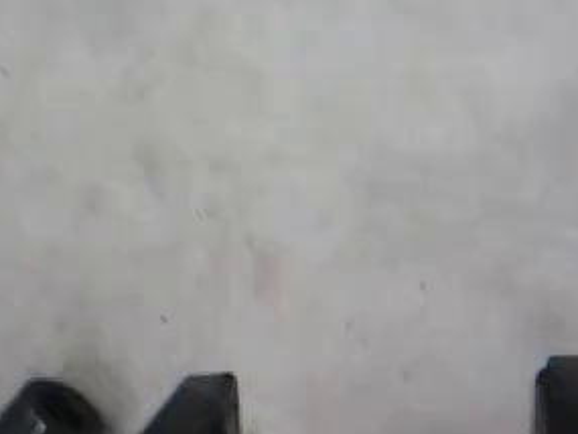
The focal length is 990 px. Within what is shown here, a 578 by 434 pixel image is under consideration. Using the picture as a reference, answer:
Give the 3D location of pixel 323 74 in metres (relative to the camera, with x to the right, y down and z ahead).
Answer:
(0.006, -0.027, 0.186)

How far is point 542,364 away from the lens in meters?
0.18

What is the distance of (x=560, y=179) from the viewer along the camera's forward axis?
0.18 metres

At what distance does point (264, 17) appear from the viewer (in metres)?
0.19

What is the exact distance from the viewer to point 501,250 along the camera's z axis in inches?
7.18

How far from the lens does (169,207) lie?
0.19m

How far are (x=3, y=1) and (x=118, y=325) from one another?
67 millimetres

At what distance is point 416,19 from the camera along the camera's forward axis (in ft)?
0.60

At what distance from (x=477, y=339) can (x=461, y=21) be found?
0.194ft

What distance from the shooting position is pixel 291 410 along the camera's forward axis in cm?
19.3

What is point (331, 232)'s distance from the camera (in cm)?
18.8

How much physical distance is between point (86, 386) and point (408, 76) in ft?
0.28

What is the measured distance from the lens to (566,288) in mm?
181

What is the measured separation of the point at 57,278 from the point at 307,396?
0.175 ft

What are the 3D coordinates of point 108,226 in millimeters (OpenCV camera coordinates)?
(-34, 2, 197)

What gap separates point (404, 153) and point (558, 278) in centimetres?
3.7

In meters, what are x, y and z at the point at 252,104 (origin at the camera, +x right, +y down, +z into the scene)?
(-0.007, -0.021, 0.189)

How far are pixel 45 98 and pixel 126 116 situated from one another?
0.054 feet
